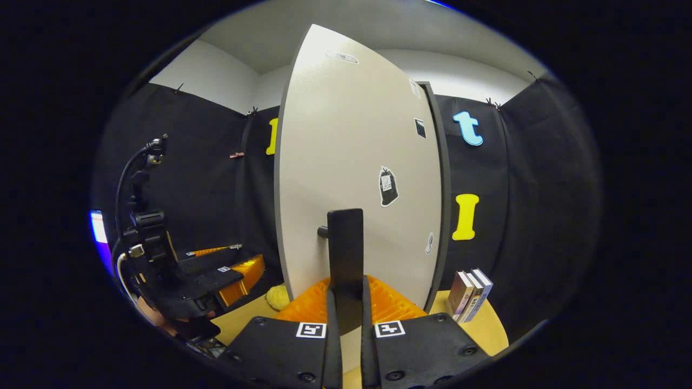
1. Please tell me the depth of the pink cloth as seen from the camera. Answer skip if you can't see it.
skip
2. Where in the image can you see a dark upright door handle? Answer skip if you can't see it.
(345, 254)
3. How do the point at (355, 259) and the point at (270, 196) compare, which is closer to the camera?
the point at (355, 259)
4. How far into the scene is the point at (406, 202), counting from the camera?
21 centimetres
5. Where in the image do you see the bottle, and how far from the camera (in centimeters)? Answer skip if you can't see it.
skip
